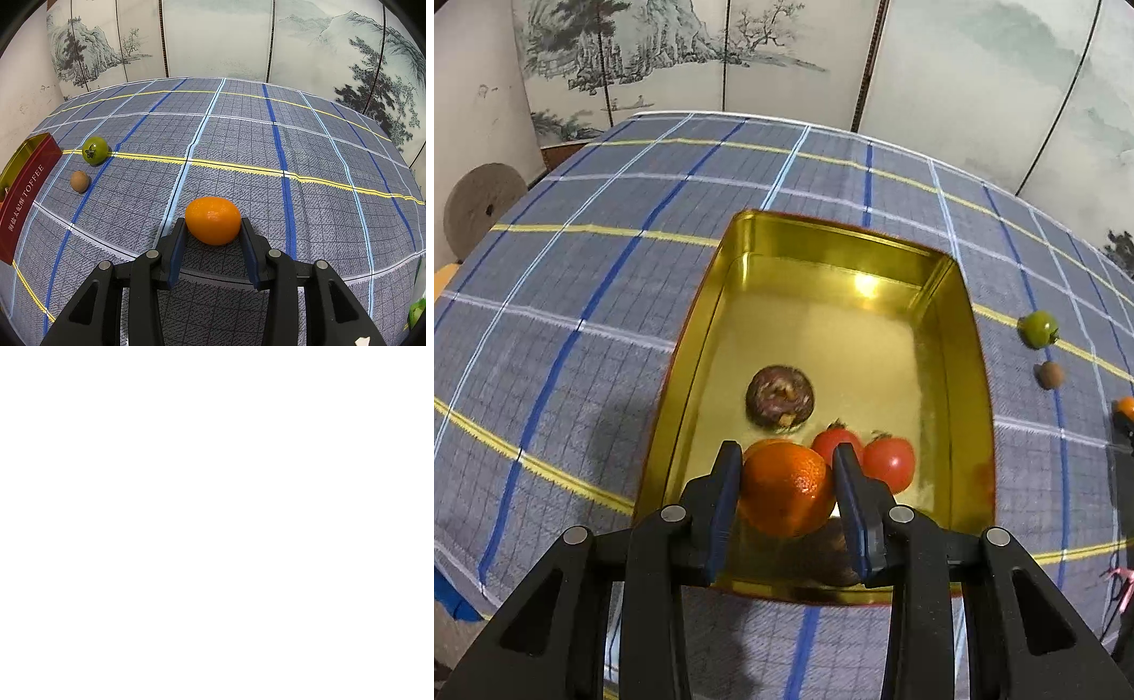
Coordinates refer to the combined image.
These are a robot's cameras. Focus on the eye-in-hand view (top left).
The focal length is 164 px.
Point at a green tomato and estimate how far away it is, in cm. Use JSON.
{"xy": [95, 150], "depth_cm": 15.8}
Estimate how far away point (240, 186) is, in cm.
15.2
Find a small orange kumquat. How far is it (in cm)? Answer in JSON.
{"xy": [213, 221], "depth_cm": 9.9}
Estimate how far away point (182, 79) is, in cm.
38.5
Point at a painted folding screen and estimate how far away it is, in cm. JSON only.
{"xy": [213, 40], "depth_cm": 52.1}
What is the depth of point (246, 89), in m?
0.321
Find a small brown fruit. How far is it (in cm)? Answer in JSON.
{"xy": [79, 181], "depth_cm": 13.8}
